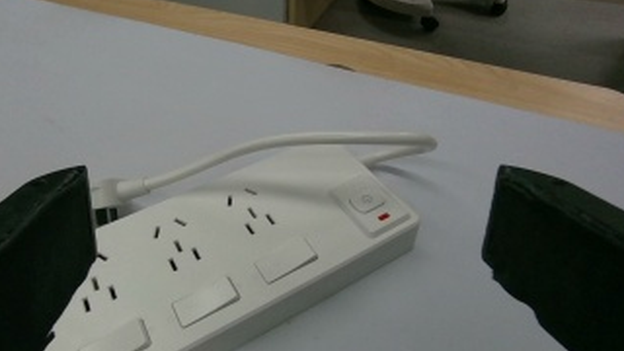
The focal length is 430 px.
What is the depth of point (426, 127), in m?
0.317
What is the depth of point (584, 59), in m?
1.456
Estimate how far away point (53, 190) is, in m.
0.079
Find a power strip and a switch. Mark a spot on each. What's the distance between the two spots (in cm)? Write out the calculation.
Power strip: pixel (233, 254), depth: about 21.4 cm
Switch: pixel (215, 295), depth: about 19.6 cm
Difference across the image: about 1.6 cm
Depth difference = 21.4 - 19.6 = 1.8 cm
Straight-line distance = sqrt(difference across the image^2 + depth difference^2) = sqrt(1.6^2 + 1.8^2) = 2.4 cm
